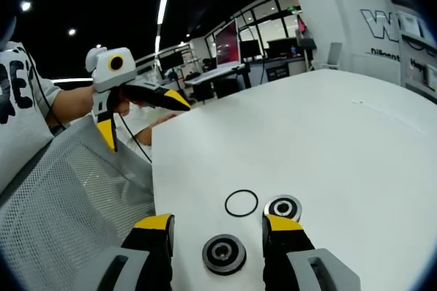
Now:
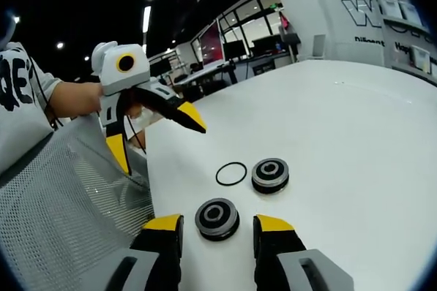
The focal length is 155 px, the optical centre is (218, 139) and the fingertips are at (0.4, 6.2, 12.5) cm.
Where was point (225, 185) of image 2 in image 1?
[233, 215]
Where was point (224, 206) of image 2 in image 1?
[232, 244]
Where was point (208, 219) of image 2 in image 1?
[216, 257]
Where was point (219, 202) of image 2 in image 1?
[227, 239]
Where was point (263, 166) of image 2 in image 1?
[276, 205]
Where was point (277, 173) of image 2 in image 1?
[289, 214]
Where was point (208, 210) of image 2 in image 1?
[216, 247]
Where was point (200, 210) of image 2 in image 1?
[207, 245]
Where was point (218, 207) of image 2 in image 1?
[226, 245]
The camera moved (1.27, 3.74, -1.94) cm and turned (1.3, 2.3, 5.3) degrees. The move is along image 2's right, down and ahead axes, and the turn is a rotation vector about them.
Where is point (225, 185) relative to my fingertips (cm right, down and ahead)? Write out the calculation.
In image 1: (233, 215)
Lens distortion: too large to triangulate
Estimated depth ≈ 19.2 cm
Right of the camera ≈ 0.8 cm
Down from the camera ≈ 5.9 cm
From the fingertips = (right, down, depth) - fingertips = (0.8, 5.9, 19.2) - (0.4, 6.2, 12.5) = (0.4, -0.3, 6.7) cm
Would closing now pinch that exact spot? no
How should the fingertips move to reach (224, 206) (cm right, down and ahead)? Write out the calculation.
In image 1: (232, 244)
Lens distortion: too large to triangulate
Estimated depth ≈ 14.0 cm
Right of the camera ≈ 0.6 cm
Down from the camera ≈ 6.5 cm
From the fingertips = (right, down, depth) - fingertips = (0.6, 6.5, 14.0) - (0.4, 6.2, 12.5) = (0.2, 0.3, 1.5) cm
Would closing now pinch that exact spot? maybe
